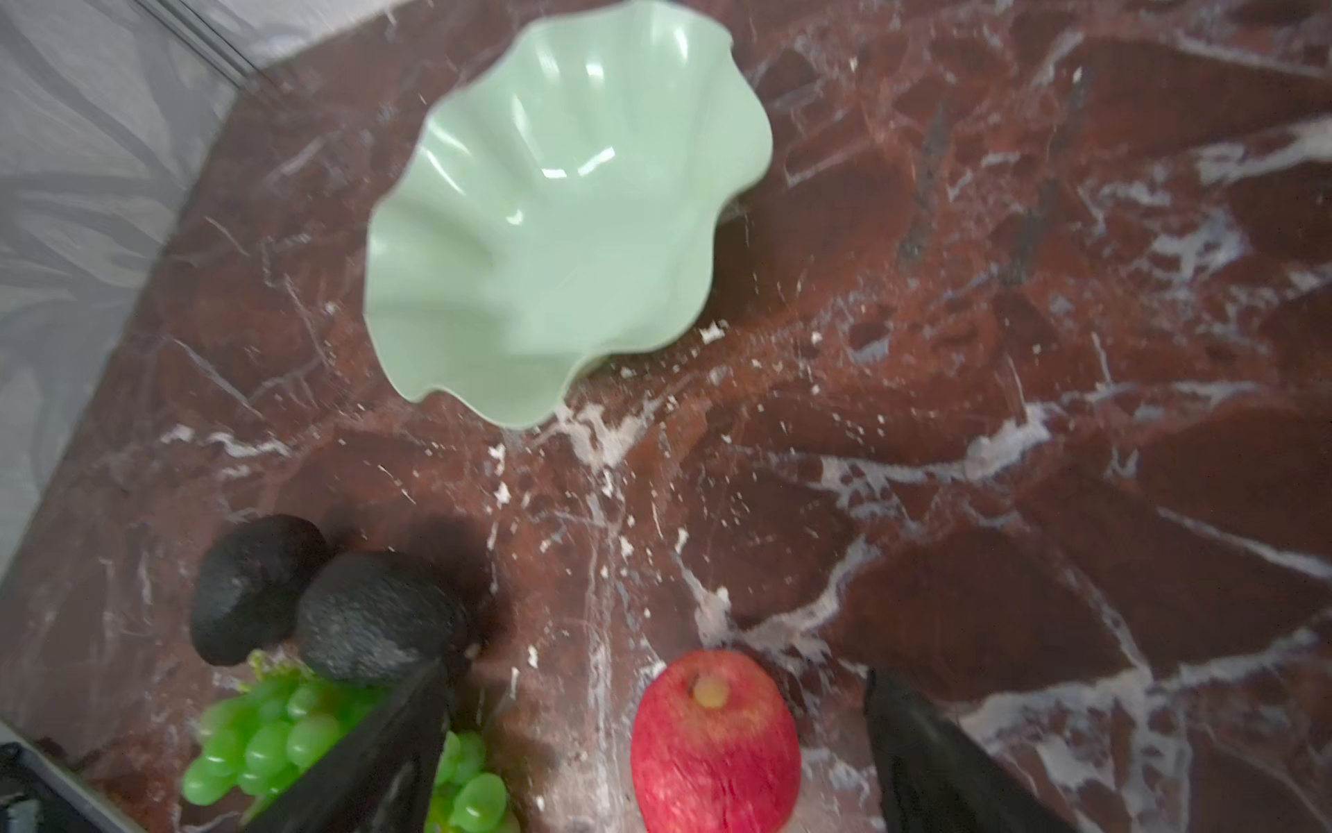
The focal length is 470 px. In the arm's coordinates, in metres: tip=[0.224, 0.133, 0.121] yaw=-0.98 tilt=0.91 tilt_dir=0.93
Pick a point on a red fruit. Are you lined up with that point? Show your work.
Red fruit: pixel (714, 756)
Going straight down, the gripper lands at: (742, 653)
Offset right in the picture: about -0.005 m
Offset up in the picture: about -0.026 m
Picture right, in the arm's axes = (cos(yaw), sin(yaw)) = (cos(-0.98), sin(-0.98)) = (0.557, -0.830)
Picture up, in the arm's axes = (-sin(yaw), cos(yaw)) = (0.830, 0.557)
Move = offset right * picture right + offset up * picture up = -0.005 * (0.557, -0.830) + (-0.026) * (0.830, 0.557) = (-0.024, -0.010) m
Target = tip + move = (0.224, 0.133) + (-0.024, -0.010) = (0.200, 0.123) m
Distance to move = sqrt((-0.024)^2 + (-0.010)^2) = 0.026 m
Lined up (within 0.02 m)? 0.026 >= 0.02, so no
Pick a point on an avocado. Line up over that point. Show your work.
Avocado: pixel (257, 570)
Going straight down, the gripper lands at: (742, 653)
Offset right in the picture: about -0.260 m
Offset up in the picture: about 0.034 m
Picture right, in the arm's axes = (cos(yaw), sin(yaw)) = (cos(-0.98), sin(-0.98)) = (0.557, -0.830)
Picture up, in the arm's axes = (-sin(yaw), cos(yaw)) = (0.830, 0.557)
Move = offset right * picture right + offset up * picture up = -0.260 * (0.557, -0.830) + 0.034 * (0.830, 0.557) = (-0.117, 0.235) m
Target = tip + move = (0.224, 0.133) + (-0.117, 0.235) = (0.107, 0.368) m
Distance to move = sqrt((-0.117)^2 + 0.235^2) = 0.263 m
Already lined up (within 0.02 m)? 0.263 >= 0.02, so no
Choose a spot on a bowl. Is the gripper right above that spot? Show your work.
Bowl: pixel (538, 250)
Going straight down, the gripper lands at: (742, 653)
Offset right in the picture: about -0.117 m
Offset up in the picture: about 0.217 m
Picture right, in the arm's axes = (cos(yaw), sin(yaw)) = (cos(-0.98), sin(-0.98)) = (0.557, -0.830)
Picture up, in the arm's axes = (-sin(yaw), cos(yaw)) = (0.830, 0.557)
Move = offset right * picture right + offset up * picture up = -0.117 * (0.557, -0.830) + 0.217 * (0.830, 0.557) = (0.115, 0.218) m
Target = tip + move = (0.224, 0.133) + (0.115, 0.218) = (0.339, 0.351) m
Distance to move = sqrt(0.115^2 + 0.218^2) = 0.246 m
Lined up (within 0.02 m)? 0.246 >= 0.02, so no
